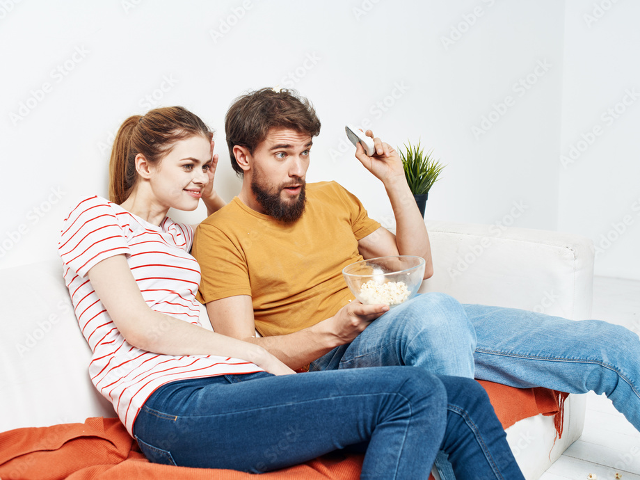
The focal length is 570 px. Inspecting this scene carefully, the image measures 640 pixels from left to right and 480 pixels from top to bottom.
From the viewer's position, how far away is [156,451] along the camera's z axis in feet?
3.72

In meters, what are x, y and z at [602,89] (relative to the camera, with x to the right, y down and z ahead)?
(1.98, -1.05, 3.97)

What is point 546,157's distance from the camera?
410cm

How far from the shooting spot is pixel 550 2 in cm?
391

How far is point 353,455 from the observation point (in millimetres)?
1152

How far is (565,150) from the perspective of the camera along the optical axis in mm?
4213

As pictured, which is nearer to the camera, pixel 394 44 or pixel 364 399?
pixel 364 399

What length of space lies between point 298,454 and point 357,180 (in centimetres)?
164

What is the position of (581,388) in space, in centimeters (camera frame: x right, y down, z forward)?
(67, 38, 146)

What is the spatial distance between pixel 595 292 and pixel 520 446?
8.05ft

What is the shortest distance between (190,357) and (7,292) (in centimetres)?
45

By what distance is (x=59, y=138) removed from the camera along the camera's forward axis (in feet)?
5.08

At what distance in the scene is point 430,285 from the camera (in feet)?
6.66

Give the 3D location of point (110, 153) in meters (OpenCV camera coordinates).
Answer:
(-0.61, -0.25, 1.66)

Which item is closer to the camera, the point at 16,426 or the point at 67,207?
the point at 16,426

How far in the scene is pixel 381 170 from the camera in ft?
6.08

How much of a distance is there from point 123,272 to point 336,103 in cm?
140

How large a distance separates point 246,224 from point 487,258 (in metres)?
0.81

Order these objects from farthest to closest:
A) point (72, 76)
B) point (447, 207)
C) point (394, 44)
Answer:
point (447, 207)
point (394, 44)
point (72, 76)

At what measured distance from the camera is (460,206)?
3.35m

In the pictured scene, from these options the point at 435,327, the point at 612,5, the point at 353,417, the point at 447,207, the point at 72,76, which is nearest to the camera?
the point at 353,417

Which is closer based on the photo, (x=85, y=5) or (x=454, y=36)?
(x=85, y=5)

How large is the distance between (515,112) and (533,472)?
2680mm
